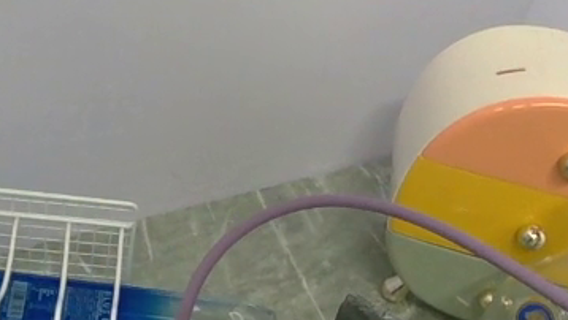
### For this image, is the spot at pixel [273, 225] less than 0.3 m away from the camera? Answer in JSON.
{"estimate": false}

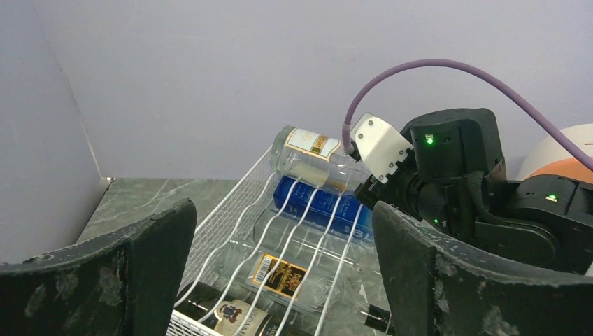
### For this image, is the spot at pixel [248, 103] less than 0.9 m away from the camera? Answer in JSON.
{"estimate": true}

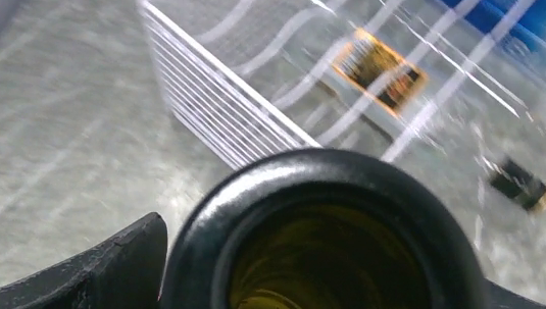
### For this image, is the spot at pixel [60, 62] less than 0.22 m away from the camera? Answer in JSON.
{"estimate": false}

